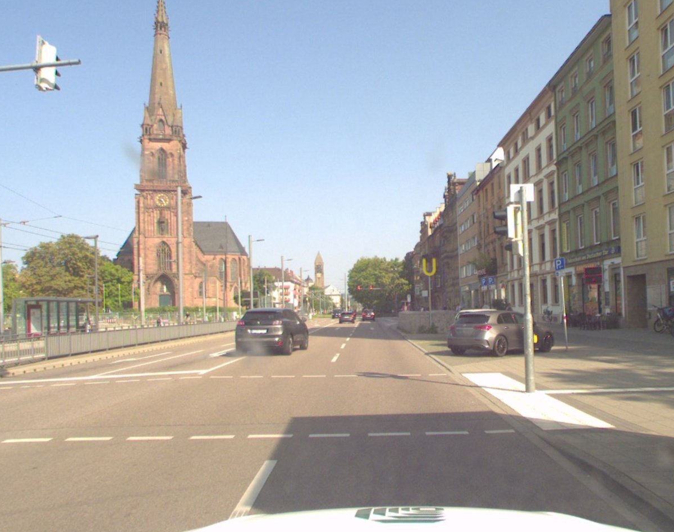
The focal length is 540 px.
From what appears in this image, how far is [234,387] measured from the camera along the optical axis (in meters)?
10.7

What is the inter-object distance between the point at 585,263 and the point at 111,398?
30284mm

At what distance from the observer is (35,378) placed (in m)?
15.2

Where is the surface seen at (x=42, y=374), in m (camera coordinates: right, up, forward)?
(-8.36, -3.15, 16.53)

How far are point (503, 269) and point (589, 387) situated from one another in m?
44.6

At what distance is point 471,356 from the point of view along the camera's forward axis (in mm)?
16504

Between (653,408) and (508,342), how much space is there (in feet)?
30.2

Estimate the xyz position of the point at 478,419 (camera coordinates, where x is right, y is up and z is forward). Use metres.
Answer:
(1.91, -2.01, 6.92)

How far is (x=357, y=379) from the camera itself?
37.5 feet

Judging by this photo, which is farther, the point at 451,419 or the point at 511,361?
the point at 511,361

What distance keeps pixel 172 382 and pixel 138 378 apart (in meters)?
1.89

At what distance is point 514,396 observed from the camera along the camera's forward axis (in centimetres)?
866

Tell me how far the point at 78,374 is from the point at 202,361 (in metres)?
3.40

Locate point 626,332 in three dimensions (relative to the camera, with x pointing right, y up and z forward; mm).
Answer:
(14126, -3181, 24955)

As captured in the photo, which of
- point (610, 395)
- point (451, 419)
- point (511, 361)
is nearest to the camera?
point (451, 419)

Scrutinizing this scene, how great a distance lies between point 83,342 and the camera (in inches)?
844

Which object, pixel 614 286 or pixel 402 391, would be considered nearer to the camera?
pixel 402 391

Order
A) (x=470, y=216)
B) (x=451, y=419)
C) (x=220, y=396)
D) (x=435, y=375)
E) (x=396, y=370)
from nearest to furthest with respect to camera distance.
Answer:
(x=451, y=419), (x=220, y=396), (x=435, y=375), (x=396, y=370), (x=470, y=216)

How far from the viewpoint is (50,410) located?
8954 mm

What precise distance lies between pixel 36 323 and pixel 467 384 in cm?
3406

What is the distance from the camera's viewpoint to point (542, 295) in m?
41.4

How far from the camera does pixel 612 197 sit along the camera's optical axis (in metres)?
29.2

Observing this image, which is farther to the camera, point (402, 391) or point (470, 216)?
point (470, 216)
